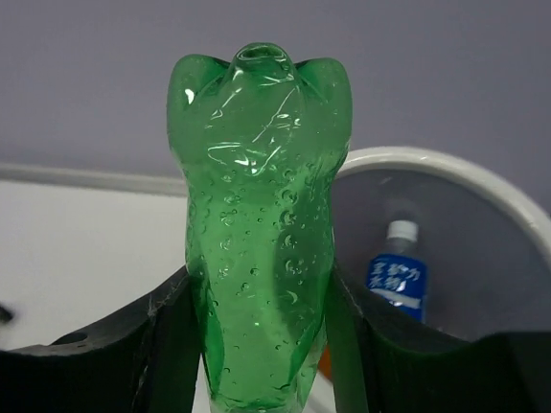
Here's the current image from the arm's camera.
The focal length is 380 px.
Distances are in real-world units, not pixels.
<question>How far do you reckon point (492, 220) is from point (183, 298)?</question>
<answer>334 mm</answer>
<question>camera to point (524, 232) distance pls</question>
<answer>325 mm</answer>
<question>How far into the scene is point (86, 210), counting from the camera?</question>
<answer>660 mm</answer>
